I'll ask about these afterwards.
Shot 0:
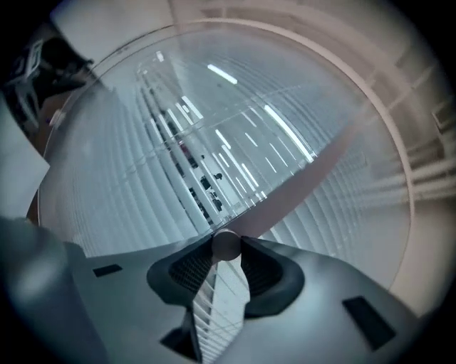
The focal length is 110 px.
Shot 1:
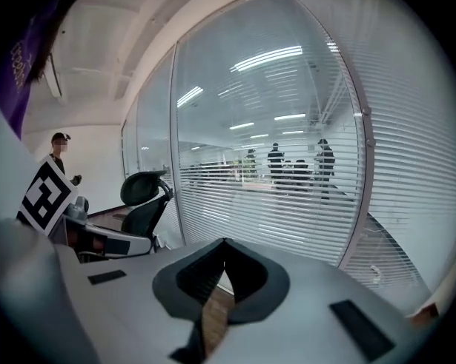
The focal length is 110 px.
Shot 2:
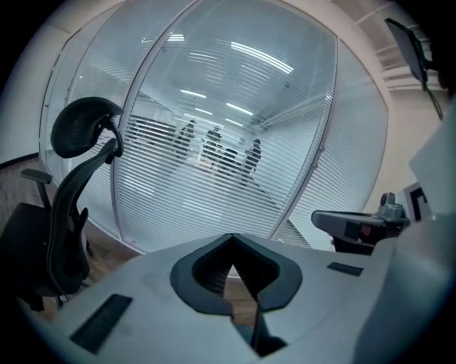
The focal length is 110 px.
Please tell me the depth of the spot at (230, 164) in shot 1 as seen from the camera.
51.3 cm
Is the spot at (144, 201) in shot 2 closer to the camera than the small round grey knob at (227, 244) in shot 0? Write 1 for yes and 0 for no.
0
